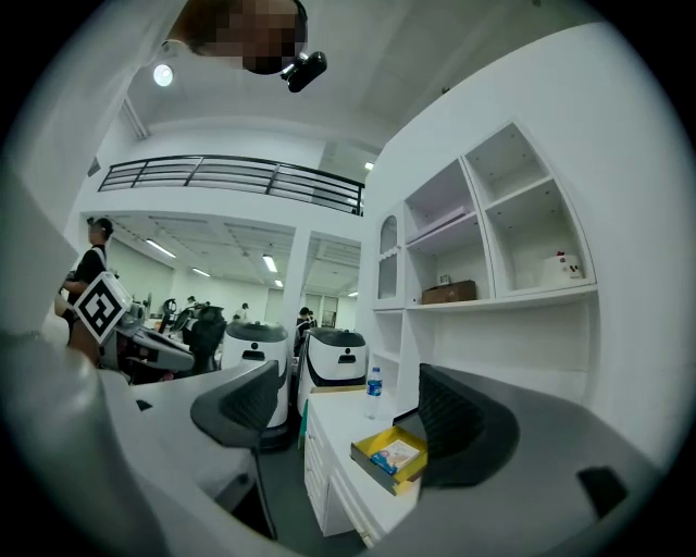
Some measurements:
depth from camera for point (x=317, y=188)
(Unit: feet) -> 8.8 feet
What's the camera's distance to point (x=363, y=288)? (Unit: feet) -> 6.8 feet
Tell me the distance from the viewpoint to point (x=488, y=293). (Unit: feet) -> 2.0 feet
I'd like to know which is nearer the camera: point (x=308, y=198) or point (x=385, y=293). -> point (x=385, y=293)
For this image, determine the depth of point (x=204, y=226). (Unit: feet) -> 8.3 feet
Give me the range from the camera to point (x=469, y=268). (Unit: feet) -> 2.3 feet
